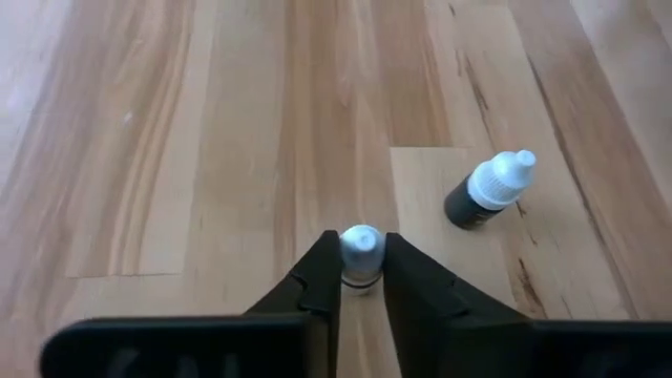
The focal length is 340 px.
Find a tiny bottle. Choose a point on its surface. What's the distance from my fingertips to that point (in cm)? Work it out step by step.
Where the fingertips would meet: pixel (370, 251), depth ≈ 11.0 cm
Tiny bottle: pixel (490, 188), depth ≈ 11.9 cm
Forward = object depth − fingertip depth = 11.9 − 11.0 = 0.9 cm
Right of the fingertips ≈ 4.3 cm
Down from the fingertips ≈ -2.0 cm
Distance = √(forward² + right² + down²) = √(0.9² + 4.3² + (-2.0)²) = 4.8 cm
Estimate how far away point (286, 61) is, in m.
0.176
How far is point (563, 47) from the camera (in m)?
0.198
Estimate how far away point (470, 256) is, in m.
0.144
